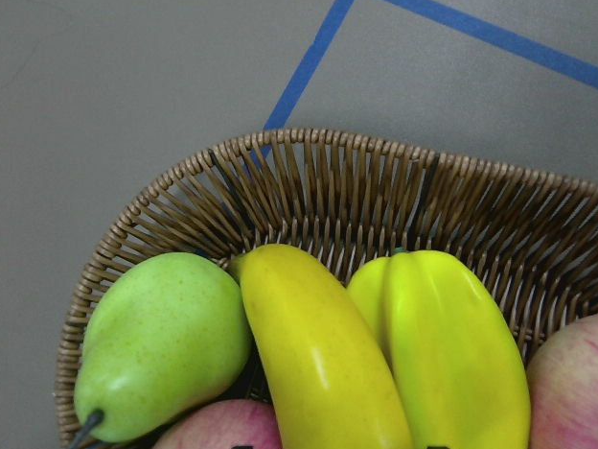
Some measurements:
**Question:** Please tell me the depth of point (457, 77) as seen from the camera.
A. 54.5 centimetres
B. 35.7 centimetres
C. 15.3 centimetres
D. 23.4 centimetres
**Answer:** D.

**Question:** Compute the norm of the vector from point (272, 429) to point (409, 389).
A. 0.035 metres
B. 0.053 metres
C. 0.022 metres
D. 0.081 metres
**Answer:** B.

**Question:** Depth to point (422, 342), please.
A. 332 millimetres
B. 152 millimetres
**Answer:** B.

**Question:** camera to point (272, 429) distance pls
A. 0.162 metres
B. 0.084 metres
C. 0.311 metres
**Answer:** A.

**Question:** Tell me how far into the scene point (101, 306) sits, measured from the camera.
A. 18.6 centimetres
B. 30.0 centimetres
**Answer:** A.

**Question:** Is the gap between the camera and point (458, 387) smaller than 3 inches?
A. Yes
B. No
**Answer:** B.

